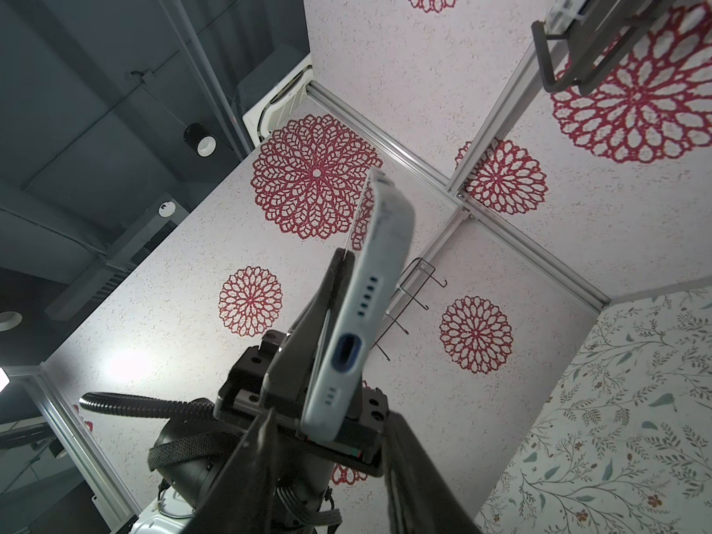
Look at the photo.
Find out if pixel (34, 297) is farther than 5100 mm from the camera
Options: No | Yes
No
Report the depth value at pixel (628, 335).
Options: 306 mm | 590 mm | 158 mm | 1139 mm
590 mm
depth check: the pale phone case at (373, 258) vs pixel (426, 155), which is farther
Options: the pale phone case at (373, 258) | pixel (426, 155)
pixel (426, 155)
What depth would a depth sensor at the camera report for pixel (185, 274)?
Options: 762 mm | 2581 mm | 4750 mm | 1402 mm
762 mm
